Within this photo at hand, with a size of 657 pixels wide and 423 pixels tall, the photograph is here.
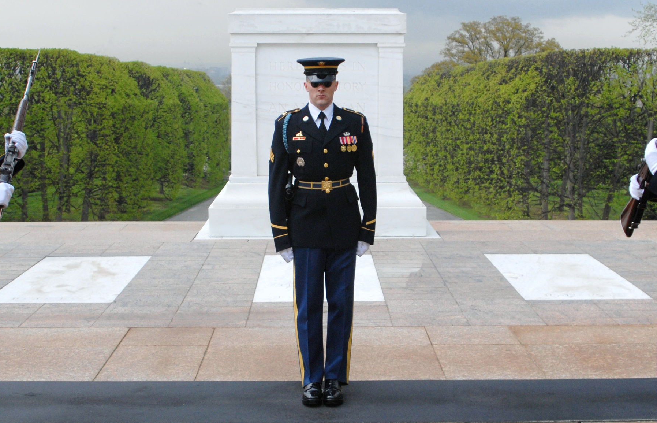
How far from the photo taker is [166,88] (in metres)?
22.4

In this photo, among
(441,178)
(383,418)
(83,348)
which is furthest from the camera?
(441,178)

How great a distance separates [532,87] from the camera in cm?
1741

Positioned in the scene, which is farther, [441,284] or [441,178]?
[441,178]

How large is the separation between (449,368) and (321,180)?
1.19 metres

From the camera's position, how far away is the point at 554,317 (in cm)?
480

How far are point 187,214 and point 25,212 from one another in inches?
215

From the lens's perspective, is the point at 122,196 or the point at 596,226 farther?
the point at 122,196

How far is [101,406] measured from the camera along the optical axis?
3402 millimetres

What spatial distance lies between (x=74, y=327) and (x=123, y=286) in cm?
93

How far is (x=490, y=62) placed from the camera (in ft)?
65.2

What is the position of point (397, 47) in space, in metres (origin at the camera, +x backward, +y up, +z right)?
(-7.41, 1.56, 0.66)

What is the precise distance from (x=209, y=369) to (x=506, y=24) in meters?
33.8

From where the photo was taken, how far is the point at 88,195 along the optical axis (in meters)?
18.9

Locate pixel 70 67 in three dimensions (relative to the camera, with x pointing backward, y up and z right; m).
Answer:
(-18.14, 3.36, -6.05)

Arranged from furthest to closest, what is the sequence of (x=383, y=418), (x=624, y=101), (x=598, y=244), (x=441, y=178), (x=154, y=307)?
(x=441, y=178) → (x=624, y=101) → (x=598, y=244) → (x=154, y=307) → (x=383, y=418)

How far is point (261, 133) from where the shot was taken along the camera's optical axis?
7511 millimetres

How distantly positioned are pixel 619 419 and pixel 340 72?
4.87m

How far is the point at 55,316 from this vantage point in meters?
4.85

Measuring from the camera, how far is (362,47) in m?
7.43

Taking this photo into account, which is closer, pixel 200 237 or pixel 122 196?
pixel 200 237

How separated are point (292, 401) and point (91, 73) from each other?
652 inches

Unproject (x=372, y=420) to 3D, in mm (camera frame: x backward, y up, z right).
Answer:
(-3244, -875, 186)
